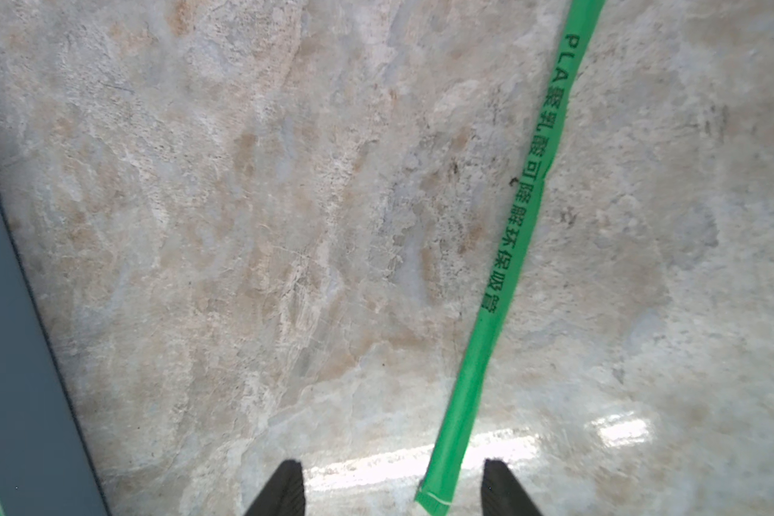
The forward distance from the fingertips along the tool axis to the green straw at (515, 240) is 0.069 meters.
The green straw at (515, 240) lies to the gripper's right.
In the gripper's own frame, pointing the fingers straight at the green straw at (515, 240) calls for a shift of 0.040 meters to the right and 0.027 meters up.
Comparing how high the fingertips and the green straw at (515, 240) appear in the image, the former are lower.
